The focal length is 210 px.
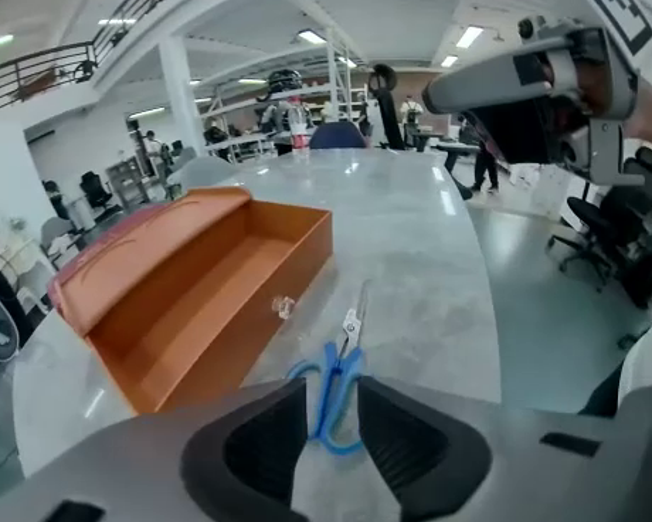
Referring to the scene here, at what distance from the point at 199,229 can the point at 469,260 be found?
321 mm

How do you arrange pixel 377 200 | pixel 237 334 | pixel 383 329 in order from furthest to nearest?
1. pixel 377 200
2. pixel 383 329
3. pixel 237 334

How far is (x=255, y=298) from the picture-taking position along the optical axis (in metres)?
0.15

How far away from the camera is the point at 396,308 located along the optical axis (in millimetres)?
193

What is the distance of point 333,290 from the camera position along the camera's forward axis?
221 millimetres

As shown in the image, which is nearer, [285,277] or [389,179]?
[285,277]

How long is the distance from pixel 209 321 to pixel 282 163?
69.4 centimetres

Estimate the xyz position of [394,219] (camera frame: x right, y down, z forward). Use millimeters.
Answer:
(110, -68, 332)

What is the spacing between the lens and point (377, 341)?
0.550ft

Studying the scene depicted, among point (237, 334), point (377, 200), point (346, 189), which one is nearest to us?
point (237, 334)

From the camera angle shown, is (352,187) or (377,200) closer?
(377,200)

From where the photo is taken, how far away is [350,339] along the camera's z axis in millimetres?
167

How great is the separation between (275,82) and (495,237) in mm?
2629

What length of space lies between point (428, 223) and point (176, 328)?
0.36 m

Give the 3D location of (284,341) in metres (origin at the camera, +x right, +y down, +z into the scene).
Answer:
(-0.037, 0.069, 0.177)

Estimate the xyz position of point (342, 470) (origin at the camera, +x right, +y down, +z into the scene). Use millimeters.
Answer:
(9, 126, 96)

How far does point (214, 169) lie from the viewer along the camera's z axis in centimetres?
96.7

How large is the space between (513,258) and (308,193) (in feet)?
5.84

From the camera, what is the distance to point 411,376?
13.9 centimetres

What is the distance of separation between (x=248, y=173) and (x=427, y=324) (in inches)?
28.53

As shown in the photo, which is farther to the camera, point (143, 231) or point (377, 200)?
point (377, 200)

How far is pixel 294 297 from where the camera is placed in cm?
20.2

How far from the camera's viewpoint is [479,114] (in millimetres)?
121
